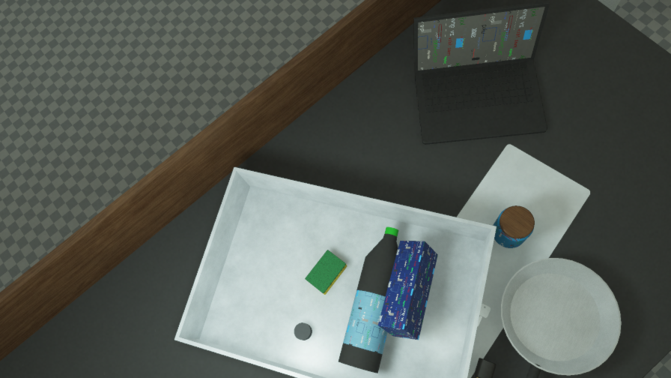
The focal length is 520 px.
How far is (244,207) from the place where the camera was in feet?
4.29

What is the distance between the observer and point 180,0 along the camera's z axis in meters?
2.64

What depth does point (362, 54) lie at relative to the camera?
1350mm

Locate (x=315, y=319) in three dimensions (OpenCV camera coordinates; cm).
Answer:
(-4.6, 30.0, 119.8)

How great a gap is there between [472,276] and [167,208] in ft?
2.43

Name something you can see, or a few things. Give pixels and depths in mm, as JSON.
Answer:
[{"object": "sponge", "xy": [326, 272], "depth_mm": 1196}, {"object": "bottle", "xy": [370, 307], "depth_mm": 1105}, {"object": "box", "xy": [408, 289], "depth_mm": 1070}, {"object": "cap", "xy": [302, 331], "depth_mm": 1170}]

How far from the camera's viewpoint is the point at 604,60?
51.53 inches

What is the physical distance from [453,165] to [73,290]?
0.97 meters

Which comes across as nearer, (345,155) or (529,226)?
(529,226)

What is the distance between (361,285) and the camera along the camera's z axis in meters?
1.14

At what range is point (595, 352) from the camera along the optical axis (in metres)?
1.09

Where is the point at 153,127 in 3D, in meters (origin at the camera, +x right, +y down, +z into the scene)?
(-0.849, -0.284, 2.430)

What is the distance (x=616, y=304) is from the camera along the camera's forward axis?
108.8cm

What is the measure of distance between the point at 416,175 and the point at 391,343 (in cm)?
40.1

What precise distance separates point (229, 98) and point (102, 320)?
1376 millimetres

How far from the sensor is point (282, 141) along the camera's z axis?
1.35 meters

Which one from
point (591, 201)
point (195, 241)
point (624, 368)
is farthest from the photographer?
point (195, 241)

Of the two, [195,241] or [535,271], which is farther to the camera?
[195,241]
